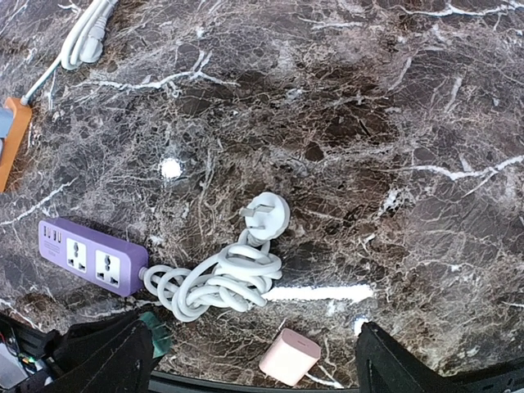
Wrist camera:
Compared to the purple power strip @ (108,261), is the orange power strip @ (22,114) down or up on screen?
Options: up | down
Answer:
up
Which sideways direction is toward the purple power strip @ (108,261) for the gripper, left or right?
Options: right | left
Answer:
left
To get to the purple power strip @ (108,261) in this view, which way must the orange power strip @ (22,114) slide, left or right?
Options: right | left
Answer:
right
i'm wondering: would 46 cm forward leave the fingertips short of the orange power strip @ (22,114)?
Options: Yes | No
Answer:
No
